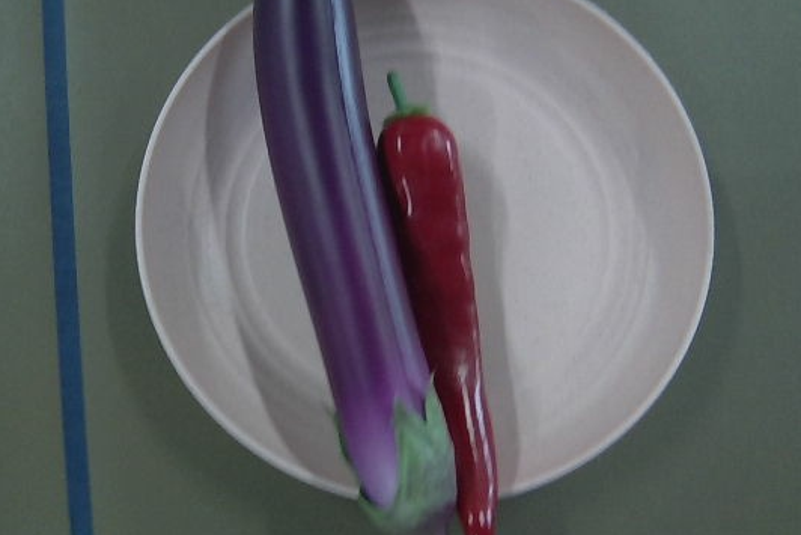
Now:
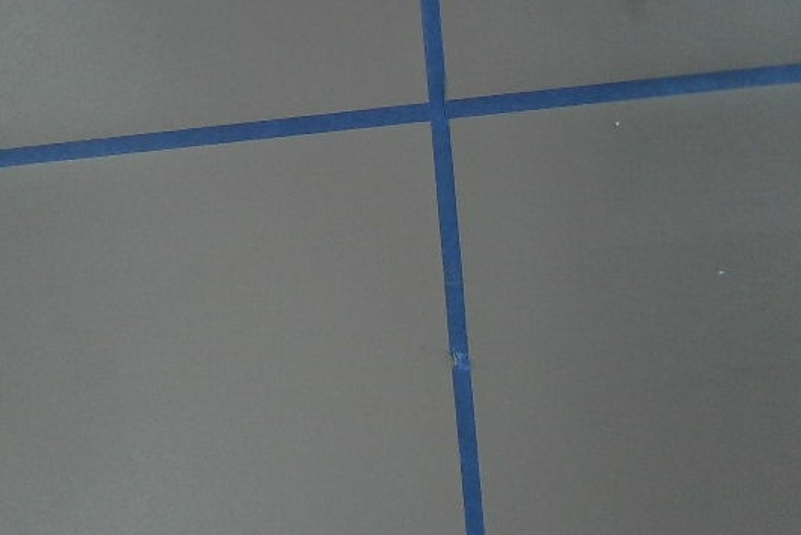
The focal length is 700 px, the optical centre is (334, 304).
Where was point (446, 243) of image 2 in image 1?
out of view
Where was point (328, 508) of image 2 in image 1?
out of view
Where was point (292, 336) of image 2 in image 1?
out of view
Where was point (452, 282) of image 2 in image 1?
out of view
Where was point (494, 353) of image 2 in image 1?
out of view
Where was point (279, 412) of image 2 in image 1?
out of view
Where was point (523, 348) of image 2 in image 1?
out of view
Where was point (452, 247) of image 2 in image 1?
out of view
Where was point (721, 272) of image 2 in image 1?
out of view
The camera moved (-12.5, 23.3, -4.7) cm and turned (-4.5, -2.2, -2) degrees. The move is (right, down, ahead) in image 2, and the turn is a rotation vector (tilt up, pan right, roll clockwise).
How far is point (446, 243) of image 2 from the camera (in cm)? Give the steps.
Same point in image 1: out of view, so can't triangulate
Estimated depth ≈ 37.7 cm
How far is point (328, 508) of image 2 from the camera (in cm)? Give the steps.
Same point in image 1: out of view, so can't triangulate
Estimated depth ≈ 38.7 cm
